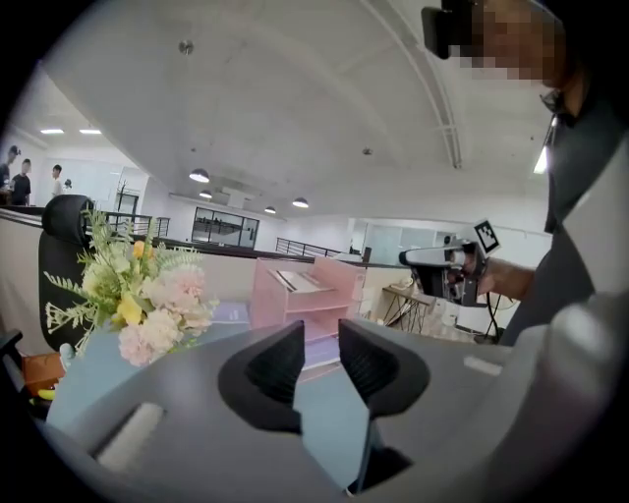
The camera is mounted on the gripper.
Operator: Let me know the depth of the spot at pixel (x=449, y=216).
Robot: approx. 262.5 centimetres
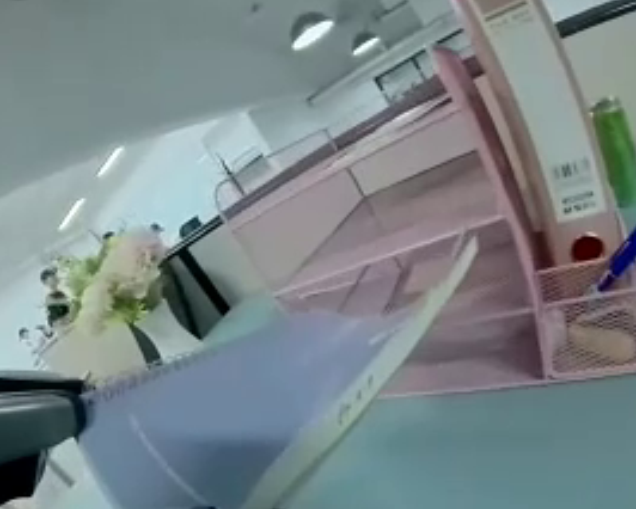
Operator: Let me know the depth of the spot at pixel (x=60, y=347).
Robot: approx. 172.7 centimetres
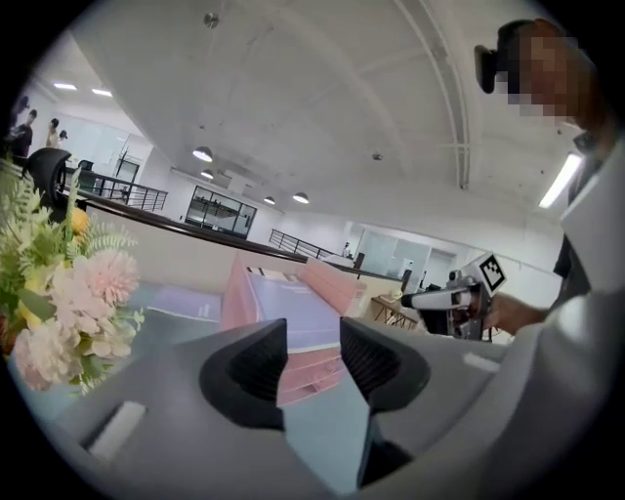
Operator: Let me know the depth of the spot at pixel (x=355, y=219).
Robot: approx. 421.5 centimetres
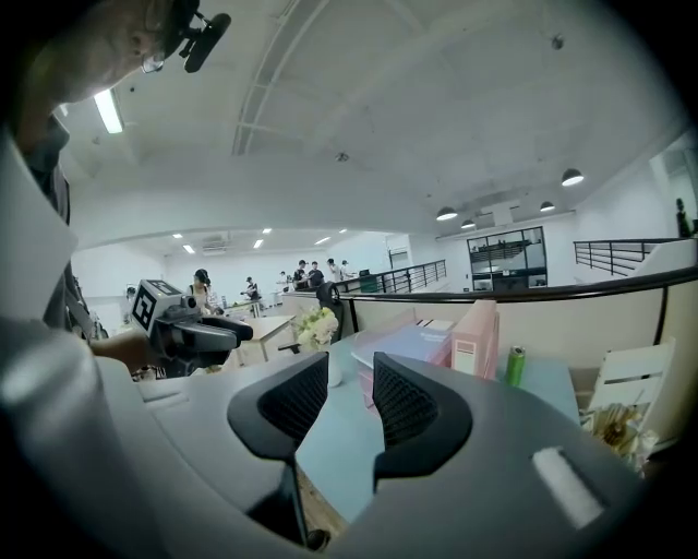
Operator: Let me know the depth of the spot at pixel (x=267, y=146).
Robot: approx. 218.3 centimetres
